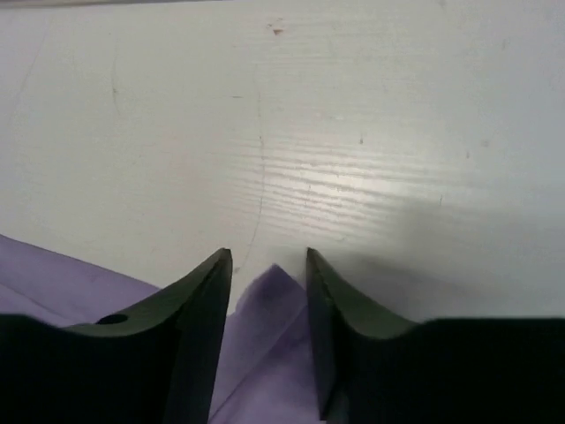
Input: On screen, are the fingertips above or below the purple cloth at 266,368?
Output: above
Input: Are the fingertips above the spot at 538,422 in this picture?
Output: yes
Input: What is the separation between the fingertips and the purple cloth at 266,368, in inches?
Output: 3.8
